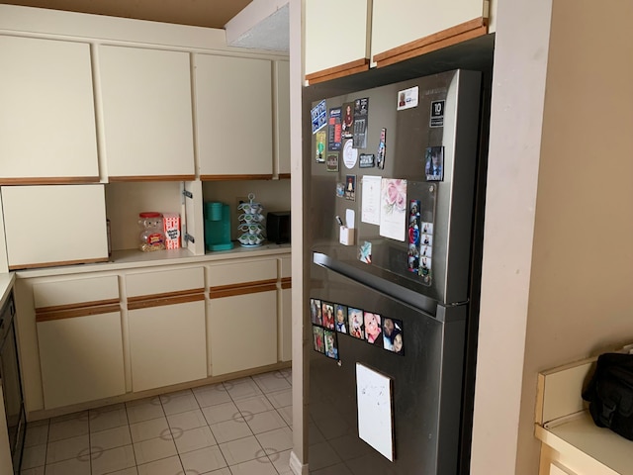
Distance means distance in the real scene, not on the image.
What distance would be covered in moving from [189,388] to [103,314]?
0.75 m

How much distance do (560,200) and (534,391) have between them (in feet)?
1.45

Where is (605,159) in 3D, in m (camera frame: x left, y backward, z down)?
(-0.66, -1.13, -0.18)

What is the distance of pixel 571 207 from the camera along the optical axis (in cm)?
110

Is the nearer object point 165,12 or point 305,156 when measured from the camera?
point 305,156

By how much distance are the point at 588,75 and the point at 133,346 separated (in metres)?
2.60

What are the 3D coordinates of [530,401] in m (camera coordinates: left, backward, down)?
(-0.50, -1.14, 0.38)

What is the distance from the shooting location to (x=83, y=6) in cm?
282

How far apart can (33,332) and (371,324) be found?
6.37 ft

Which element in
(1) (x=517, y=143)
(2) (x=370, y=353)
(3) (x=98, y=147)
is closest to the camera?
(1) (x=517, y=143)

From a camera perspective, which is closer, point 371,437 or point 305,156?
point 371,437

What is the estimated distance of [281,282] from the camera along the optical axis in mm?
3188

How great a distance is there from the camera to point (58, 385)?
8.74 feet

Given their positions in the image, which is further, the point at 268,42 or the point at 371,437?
the point at 268,42

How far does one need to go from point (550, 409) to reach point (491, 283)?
1.05 ft

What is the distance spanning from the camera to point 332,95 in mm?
2047

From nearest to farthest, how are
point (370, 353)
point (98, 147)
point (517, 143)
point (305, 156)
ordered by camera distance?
1. point (517, 143)
2. point (370, 353)
3. point (305, 156)
4. point (98, 147)

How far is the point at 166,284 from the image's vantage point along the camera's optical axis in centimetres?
287

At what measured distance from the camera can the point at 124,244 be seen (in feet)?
10.3

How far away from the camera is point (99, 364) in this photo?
2.74m

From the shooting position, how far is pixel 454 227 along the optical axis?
4.12 ft

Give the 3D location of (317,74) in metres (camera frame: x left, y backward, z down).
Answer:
(-0.01, -1.90, -0.63)

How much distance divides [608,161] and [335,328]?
1.03 m
